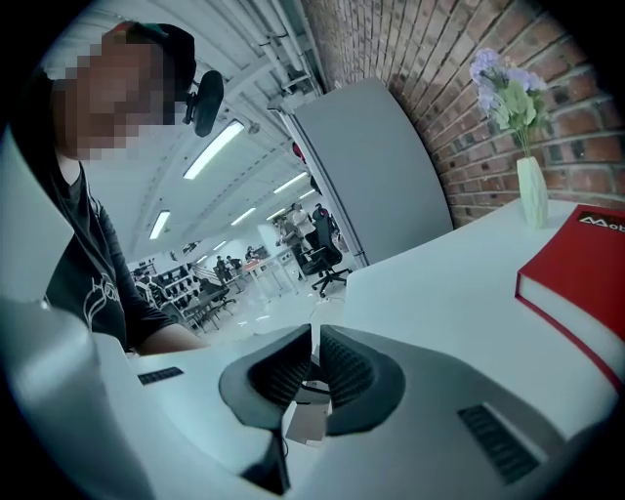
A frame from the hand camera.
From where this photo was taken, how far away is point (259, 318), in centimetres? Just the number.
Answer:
239.0
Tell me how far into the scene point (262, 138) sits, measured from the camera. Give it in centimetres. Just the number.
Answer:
248.6
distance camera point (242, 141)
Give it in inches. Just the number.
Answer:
89.4
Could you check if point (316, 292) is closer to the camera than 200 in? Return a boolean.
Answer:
True
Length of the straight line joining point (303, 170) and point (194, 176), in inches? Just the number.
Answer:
106.0
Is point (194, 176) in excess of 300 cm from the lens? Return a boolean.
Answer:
False
